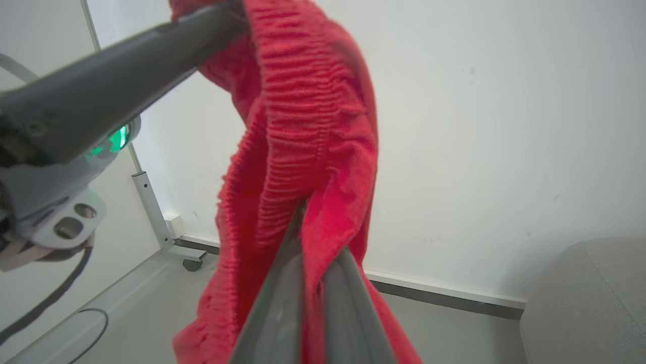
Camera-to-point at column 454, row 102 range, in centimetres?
~46.5 cm.
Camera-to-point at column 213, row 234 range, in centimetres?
~87.3 cm.
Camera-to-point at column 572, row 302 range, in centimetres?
~33.9 cm.
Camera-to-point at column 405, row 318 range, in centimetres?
~63.8 cm.
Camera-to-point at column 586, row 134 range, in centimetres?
~40.5 cm.
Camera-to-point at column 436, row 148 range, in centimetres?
~50.8 cm.
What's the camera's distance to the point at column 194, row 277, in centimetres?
~82.4 cm.
